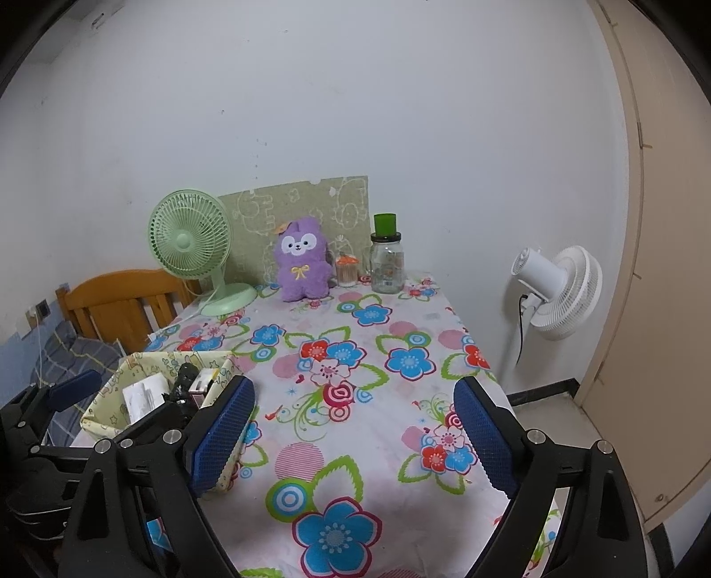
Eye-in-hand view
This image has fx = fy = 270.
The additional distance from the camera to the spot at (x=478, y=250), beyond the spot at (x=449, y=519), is 56 centimetres.
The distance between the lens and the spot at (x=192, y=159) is 62 centimetres.
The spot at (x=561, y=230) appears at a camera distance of 71 centimetres.
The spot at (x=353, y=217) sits 73 centimetres from the camera.
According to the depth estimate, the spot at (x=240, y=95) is 55 centimetres from the camera.
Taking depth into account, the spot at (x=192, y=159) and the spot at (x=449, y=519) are 96 centimetres apart.
